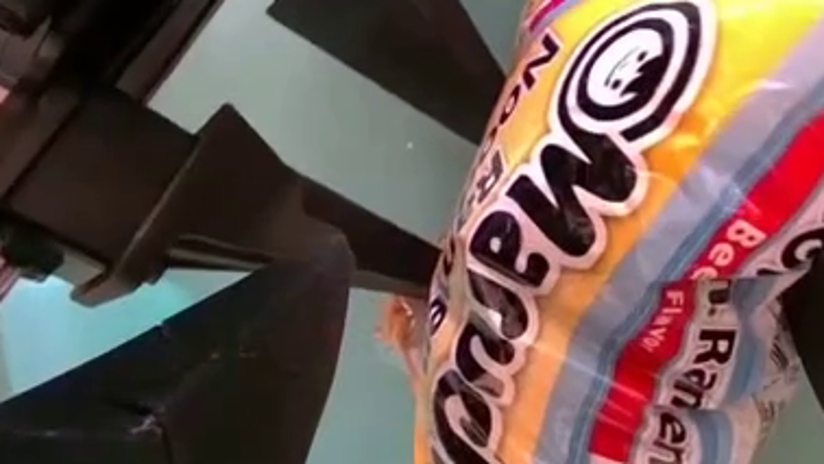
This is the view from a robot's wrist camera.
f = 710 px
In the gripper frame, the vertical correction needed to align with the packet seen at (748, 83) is 1.4 inches up.
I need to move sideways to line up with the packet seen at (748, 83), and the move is 0.6 inches right.
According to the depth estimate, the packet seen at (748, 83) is 3.2 inches from the camera.
